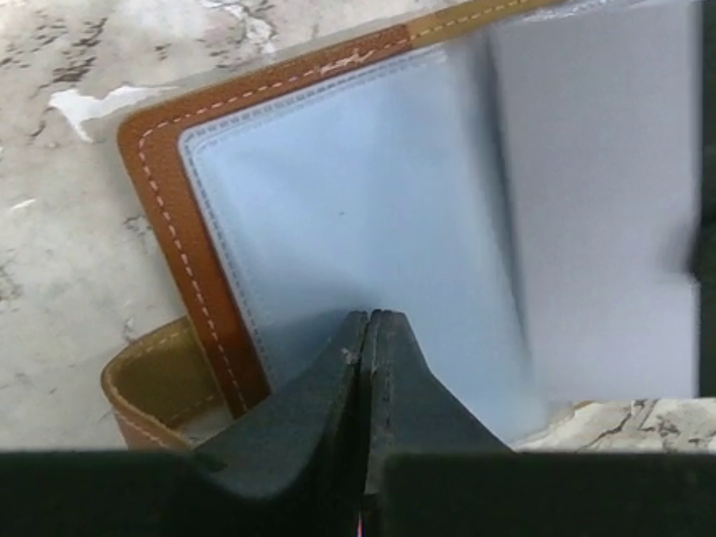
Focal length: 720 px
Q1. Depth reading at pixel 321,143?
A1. 0.136 m.

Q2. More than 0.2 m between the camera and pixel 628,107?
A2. Nope.

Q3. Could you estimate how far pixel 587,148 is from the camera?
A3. 0.136 m.

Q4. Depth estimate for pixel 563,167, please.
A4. 0.138 m.

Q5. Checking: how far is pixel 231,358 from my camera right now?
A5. 0.143 m.

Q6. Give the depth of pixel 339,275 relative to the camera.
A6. 0.144 m.

